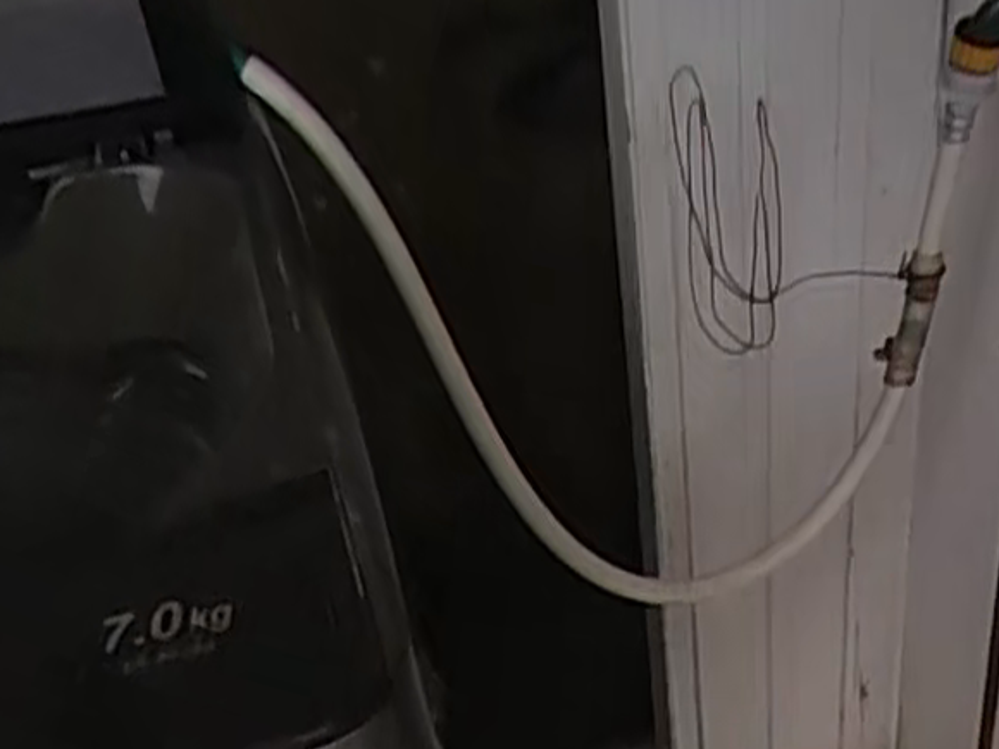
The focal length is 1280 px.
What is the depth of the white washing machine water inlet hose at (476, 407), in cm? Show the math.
Opposite edges: (304, 143), (963, 143)
Actual span ≈ 41.7 cm
Apparent span = 963 − 304 = 659 px
Distance = focal length × actual span / apparent span = 1280 × 41.7 / 659 = 81.0 cm
